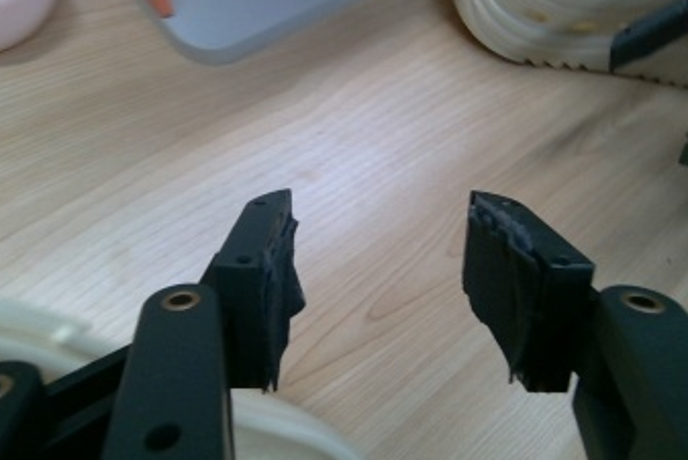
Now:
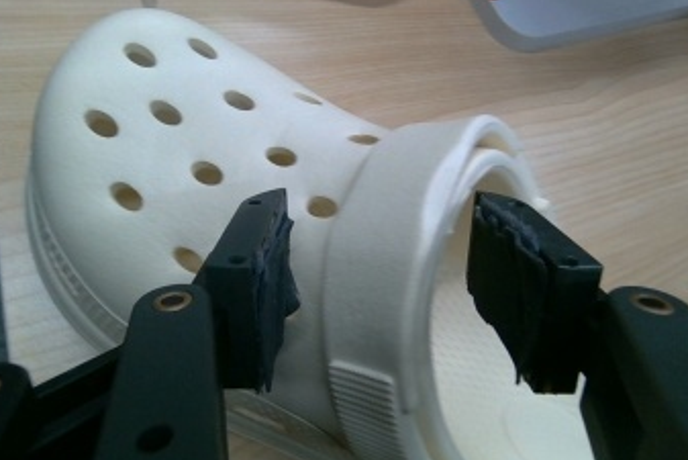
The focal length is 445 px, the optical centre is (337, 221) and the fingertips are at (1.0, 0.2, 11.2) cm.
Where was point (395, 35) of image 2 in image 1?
[55, 90]
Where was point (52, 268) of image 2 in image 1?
out of view
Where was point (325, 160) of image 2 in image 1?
out of view
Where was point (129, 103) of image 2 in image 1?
out of view
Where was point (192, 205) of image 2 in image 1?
out of view
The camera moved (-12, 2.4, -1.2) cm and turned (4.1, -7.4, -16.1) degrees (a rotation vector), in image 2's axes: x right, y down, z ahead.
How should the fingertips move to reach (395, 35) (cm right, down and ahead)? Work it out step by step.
Same point in image 1: (55, 90)
Lens distortion: small
Corrected for the turn = (55, 90) rotated by (-4.1, 7.4, 16.1) degrees = (172, 72)
Shift in x = 172 - 395 = -223 px
Pixels from centre = 172 - 337 = -165 px
Depth = (focal length * move right - pixels from centre * move ahead) / shift = (445 * (-12) - (-165) * (-1.2)) / (-223) = (-5340 - 198) / (-223) = -5538 / (-223) = 24.8 cm
Right of the camera = (x - centre x) * depth / focal length = (395 - 337) * 24.8 / 445 = 3.2 cm
Down from the camera = (y - centre y) * depth / focal length = (35 - 221) * 24.8 / 445 = -10.4 cm
From the fingertips = (right, down, depth) - fingertips = (3.2, -10.4, 24.8) - (1.0, 0.2, 11.2) = (2.2, -10.6, 13.6) cm
Would closing now pinch that exact spot? no
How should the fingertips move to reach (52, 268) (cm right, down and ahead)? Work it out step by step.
Same point in image 1: out of view, so can't triangulate
Estimated depth: about 14.2 cm
Right of the camera = (x - centre x) * depth / focal length = (52 - 337) * 14.2 / 445 = -9.1 cm
Down from the camera = (y - centre y) * depth / focal length = (268 - 221) * 14.2 / 445 = 1.5 cm
From the fingertips = (right, down, depth) - fingertips = (-9.1, 1.5, 14.2) - (1.0, 0.2, 11.2) = (-10.1, 1.3, 3.0) cm
Would closing now pinch that exact spot? no
